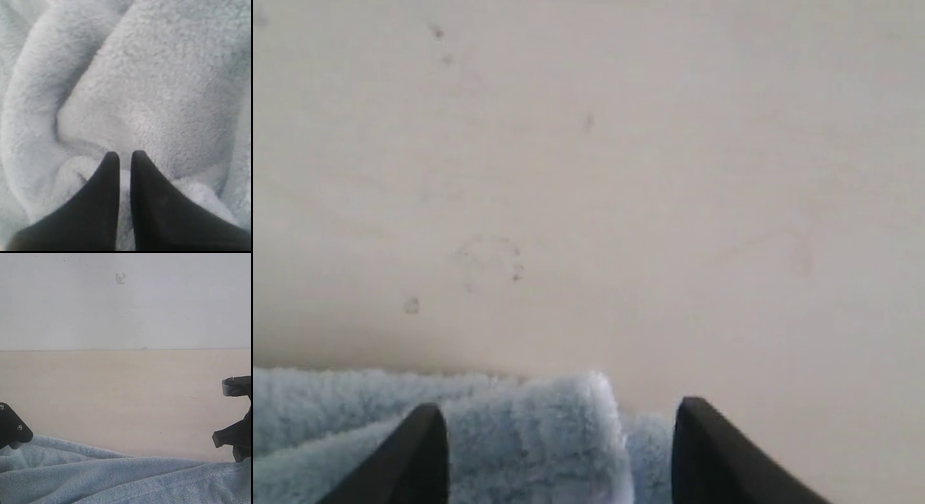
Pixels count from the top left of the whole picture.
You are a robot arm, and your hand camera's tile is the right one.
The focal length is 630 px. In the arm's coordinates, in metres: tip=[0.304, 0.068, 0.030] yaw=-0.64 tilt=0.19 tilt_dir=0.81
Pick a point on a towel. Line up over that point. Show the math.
Towel: pixel (535, 498)
Going straight down, the gripper lands at: (554, 410)
Error right in the picture ~ -0.003 m
Error up in the picture ~ -0.019 m
Picture right, in the arm's axes = (cos(yaw), sin(yaw)) = (cos(-0.64), sin(-0.64)) = (0.802, -0.597)
Picture up, in the arm's axes = (-sin(yaw), cos(yaw)) = (0.597, 0.802)
Move = error right * picture right + error up * picture up = -0.003 * (0.802, -0.597) + (-0.019) * (0.597, 0.802) = (-0.014, -0.013) m
Goal = tip + move = (0.304, 0.068) + (-0.014, -0.013) = (0.290, 0.055) m
Length of the move = sqrt((-0.014)**2 + (-0.013)**2) = 0.019 m
Lined up already (within 0.02 m)? 0.019 < 0.02, so yes
